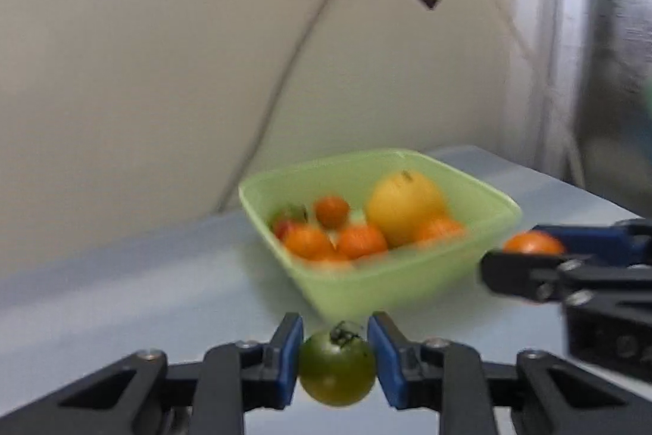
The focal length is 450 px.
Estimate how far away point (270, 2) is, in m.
0.375
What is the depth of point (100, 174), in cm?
35.8
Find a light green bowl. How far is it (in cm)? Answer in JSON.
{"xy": [383, 280], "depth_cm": 25.8}
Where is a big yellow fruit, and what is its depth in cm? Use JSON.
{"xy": [406, 206], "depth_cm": 32.1}
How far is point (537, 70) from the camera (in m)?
0.555
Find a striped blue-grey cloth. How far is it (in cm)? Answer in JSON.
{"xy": [62, 305], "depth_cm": 29.8}
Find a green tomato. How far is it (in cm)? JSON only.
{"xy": [336, 367], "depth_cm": 13.1}
